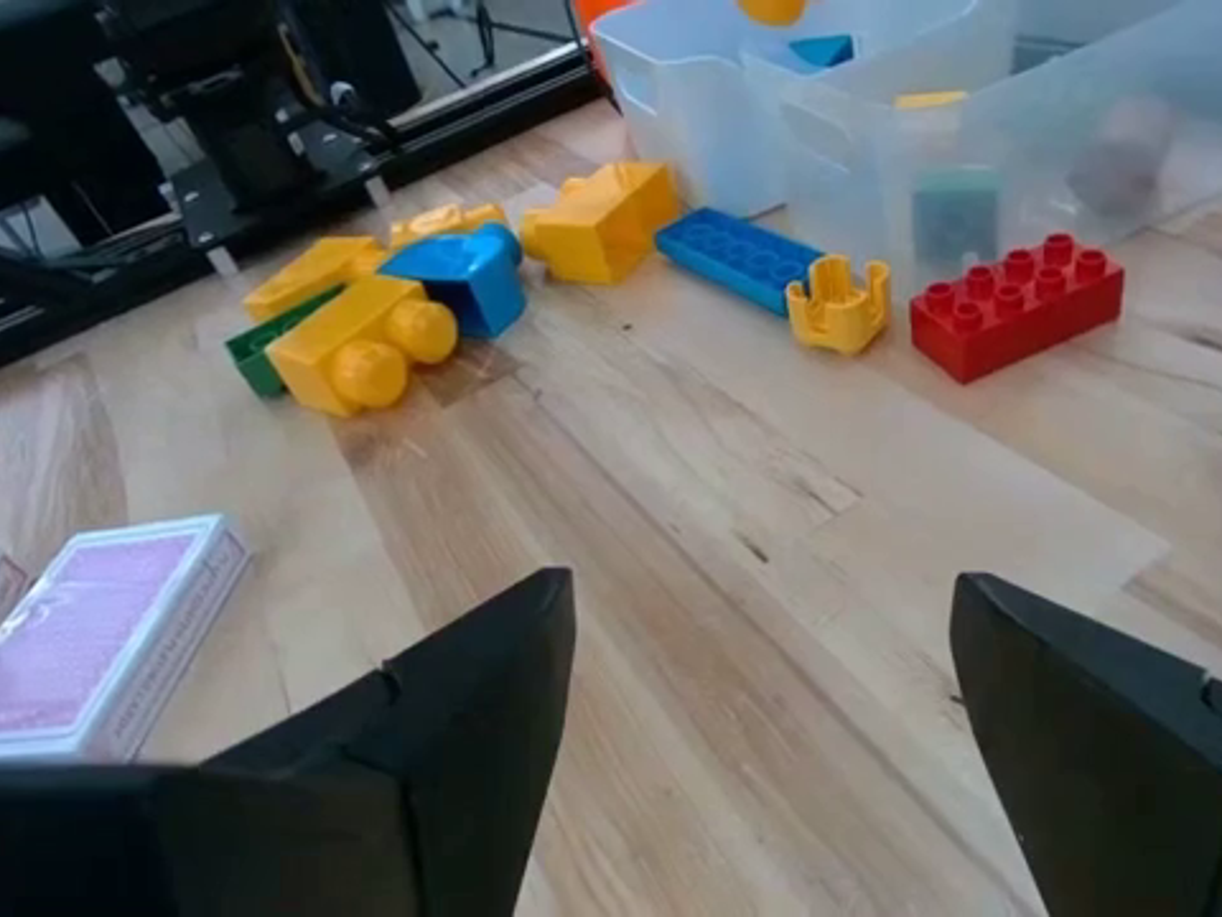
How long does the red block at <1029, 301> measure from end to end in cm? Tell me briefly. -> Maybe 7.0 cm.
